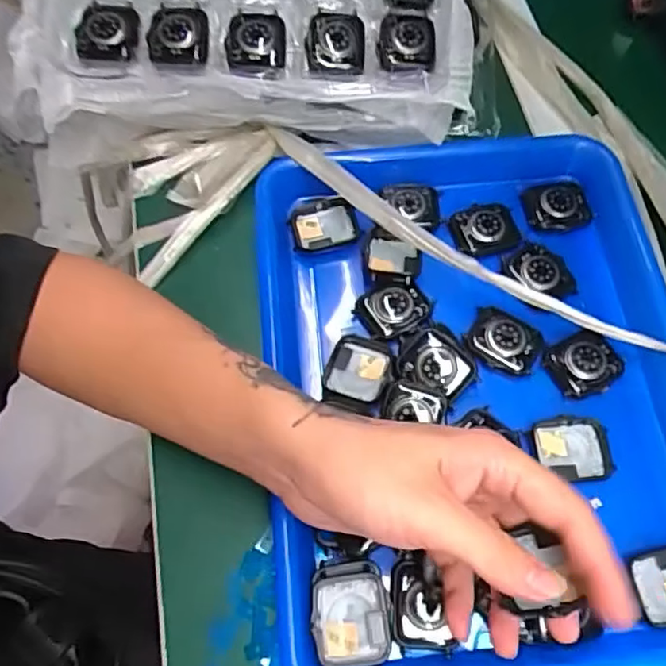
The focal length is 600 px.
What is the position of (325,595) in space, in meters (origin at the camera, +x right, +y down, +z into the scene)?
(-0.004, 0.137, 0.310)

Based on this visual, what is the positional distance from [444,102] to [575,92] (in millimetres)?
159

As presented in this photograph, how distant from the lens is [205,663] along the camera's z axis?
313mm

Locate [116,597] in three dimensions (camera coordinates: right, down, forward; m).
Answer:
(-0.153, 0.187, 0.426)

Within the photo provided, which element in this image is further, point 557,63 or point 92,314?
point 557,63

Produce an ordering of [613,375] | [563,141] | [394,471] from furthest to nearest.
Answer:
[563,141]
[613,375]
[394,471]

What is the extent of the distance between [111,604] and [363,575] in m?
0.214

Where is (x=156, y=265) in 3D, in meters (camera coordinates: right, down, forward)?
(-0.118, -0.045, 0.408)

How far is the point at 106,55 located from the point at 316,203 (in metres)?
0.164

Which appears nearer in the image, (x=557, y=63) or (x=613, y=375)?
(x=613, y=375)

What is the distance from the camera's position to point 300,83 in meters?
0.395

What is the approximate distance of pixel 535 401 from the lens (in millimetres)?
367

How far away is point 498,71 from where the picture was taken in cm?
47.8

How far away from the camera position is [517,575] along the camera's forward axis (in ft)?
0.747

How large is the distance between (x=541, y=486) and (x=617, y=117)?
352 millimetres

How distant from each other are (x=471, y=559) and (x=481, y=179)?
0.288 m

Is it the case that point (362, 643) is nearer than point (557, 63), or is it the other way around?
point (362, 643)

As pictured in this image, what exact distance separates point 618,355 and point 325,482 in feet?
0.728

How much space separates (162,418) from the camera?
319 millimetres

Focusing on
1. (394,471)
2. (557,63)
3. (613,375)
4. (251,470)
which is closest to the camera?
(394,471)

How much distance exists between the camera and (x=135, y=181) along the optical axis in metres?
0.443

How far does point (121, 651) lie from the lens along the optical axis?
40.3 centimetres

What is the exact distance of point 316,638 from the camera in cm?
29.9
